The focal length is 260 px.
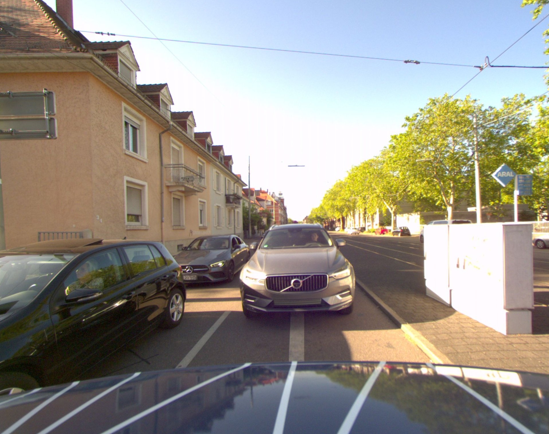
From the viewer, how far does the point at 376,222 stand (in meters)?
68.7

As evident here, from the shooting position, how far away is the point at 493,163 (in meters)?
23.7

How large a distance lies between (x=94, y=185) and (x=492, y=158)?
3496 centimetres

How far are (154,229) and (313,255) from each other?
439 inches

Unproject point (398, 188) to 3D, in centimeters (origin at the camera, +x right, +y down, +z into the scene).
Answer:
(1943, -444, 3918)

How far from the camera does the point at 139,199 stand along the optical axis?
1302 centimetres

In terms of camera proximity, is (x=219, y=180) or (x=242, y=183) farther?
(x=242, y=183)

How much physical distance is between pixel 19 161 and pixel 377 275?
42.2ft

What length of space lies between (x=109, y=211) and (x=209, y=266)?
5996 millimetres

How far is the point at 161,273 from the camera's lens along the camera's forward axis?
4353mm

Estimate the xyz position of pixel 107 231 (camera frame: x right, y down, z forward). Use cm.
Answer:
(-633, 58, 1059)

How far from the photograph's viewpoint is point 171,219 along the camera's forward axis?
51.7 feet

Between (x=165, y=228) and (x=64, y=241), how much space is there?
17.4 feet

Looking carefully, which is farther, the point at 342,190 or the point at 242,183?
the point at 342,190

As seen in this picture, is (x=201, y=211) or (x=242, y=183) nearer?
(x=201, y=211)

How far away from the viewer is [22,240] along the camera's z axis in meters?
9.97

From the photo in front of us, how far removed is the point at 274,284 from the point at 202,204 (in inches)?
720

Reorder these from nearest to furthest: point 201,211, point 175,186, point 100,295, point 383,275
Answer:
point 100,295
point 383,275
point 175,186
point 201,211

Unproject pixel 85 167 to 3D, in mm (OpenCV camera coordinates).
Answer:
(-6557, -1708, 9874)

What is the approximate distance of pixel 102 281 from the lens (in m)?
3.19

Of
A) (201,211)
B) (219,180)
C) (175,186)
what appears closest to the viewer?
(175,186)

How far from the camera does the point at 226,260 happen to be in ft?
25.9

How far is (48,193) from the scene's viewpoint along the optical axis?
9.95 meters
